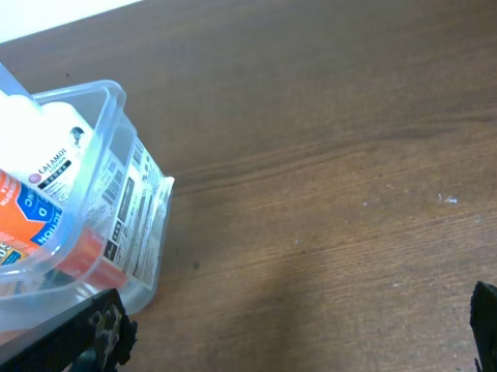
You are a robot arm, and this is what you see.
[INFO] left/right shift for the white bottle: Left 14.4 cm.
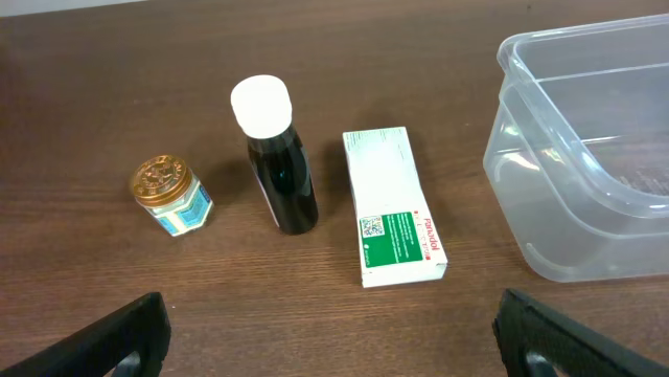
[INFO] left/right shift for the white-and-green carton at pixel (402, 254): Right 4.0 cm.
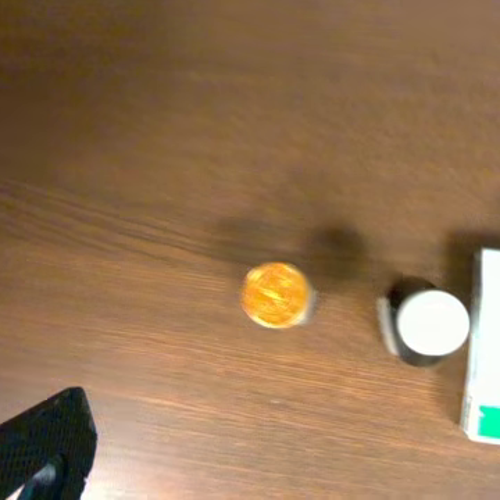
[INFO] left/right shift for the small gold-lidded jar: Left 2.2 cm.
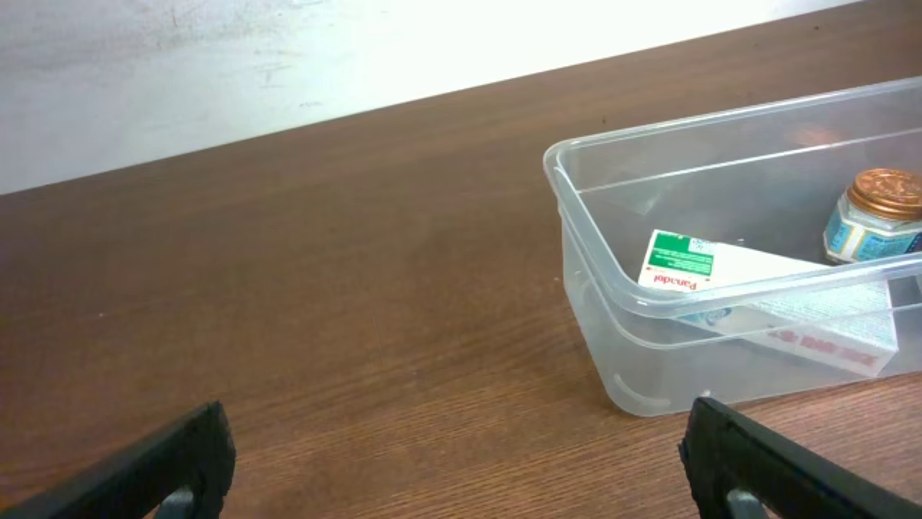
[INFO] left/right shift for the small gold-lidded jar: Right 23.7 cm.
